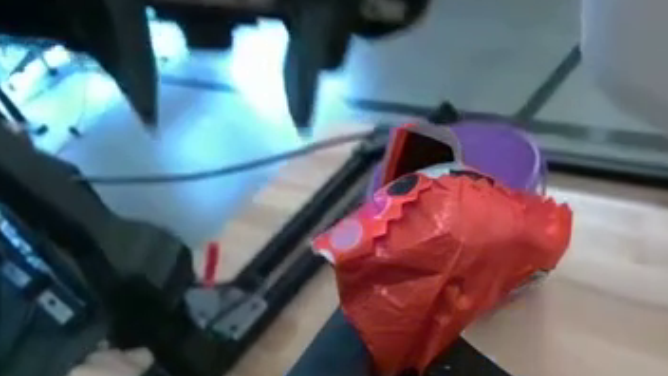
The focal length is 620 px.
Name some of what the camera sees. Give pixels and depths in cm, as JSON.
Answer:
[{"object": "crinkly red-wrapped mini candy bar", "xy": [448, 270], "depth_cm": 8.3}]

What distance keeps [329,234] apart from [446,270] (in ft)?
0.058

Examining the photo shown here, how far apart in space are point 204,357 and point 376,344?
1.701ft

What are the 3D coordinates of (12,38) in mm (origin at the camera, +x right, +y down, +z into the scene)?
(-131, -60, 257)

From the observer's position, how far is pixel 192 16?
269 millimetres

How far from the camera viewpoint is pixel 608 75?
23.8cm

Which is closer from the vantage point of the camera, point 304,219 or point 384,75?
point 304,219

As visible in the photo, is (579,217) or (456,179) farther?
(579,217)

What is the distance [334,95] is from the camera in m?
2.949

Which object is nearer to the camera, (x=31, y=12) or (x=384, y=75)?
(x=31, y=12)

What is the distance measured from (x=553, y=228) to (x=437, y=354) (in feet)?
0.081

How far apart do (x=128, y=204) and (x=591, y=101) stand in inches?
74.16

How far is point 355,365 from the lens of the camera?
8.0 cm

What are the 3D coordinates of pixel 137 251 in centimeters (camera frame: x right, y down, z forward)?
(-16.1, 5.3, 50.6)

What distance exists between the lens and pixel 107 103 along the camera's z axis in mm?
3481

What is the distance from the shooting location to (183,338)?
0.550m

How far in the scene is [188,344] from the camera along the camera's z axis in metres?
0.556

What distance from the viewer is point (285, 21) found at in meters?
0.275
